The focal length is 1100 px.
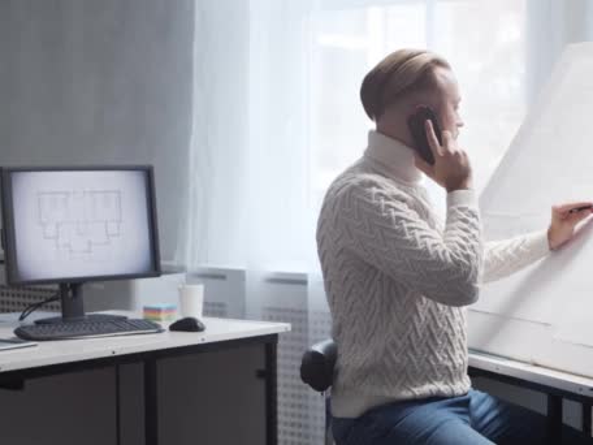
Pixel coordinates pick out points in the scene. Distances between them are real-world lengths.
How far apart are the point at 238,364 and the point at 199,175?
107 centimetres

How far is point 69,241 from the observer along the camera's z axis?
294 cm

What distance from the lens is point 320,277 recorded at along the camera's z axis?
12.2ft

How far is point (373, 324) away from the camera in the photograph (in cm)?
200

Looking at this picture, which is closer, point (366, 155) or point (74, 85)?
point (366, 155)

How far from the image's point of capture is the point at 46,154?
4587mm

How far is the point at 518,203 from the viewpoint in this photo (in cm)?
242

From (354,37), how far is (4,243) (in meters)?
1.38

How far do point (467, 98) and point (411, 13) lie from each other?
1.10 ft

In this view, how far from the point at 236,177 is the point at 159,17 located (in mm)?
751

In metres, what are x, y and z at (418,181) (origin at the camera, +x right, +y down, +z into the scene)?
(0.23, -0.08, 2.09)

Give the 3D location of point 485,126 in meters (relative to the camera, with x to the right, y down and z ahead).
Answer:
(0.57, -0.29, 3.35)

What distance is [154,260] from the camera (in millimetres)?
3092

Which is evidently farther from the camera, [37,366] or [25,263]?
[25,263]

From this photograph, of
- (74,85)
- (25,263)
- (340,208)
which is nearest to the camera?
(340,208)

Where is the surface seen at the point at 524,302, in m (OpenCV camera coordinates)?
(0.46, 0.16, 2.21)

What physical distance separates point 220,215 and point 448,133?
6.73 feet

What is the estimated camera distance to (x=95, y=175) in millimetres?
3008

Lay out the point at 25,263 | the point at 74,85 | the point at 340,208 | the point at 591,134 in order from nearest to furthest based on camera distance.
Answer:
the point at 340,208 < the point at 591,134 < the point at 25,263 < the point at 74,85

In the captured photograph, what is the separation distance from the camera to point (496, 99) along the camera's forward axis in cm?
335

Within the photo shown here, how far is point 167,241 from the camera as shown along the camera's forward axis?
4.26 metres

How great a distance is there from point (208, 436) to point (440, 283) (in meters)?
1.55
